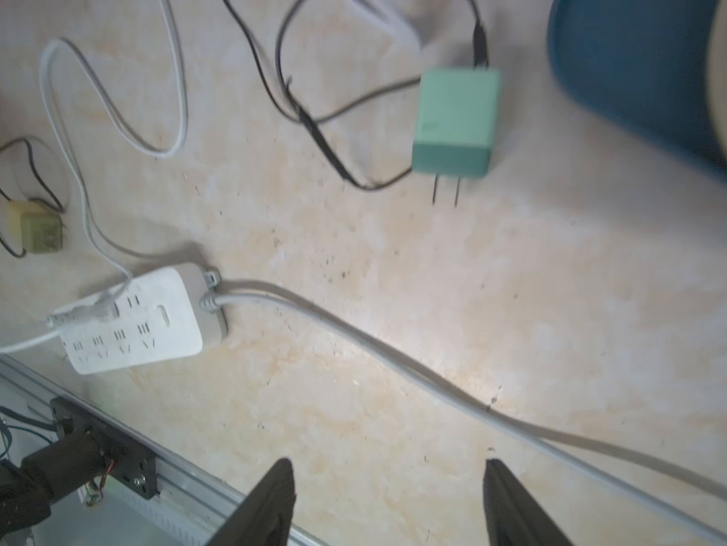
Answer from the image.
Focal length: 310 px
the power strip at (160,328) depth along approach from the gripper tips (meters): 0.17
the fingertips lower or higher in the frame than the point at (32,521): higher
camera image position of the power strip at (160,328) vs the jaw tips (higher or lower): higher
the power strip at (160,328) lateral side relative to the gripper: left
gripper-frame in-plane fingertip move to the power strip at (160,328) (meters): 0.22 to the left / 0.07 down
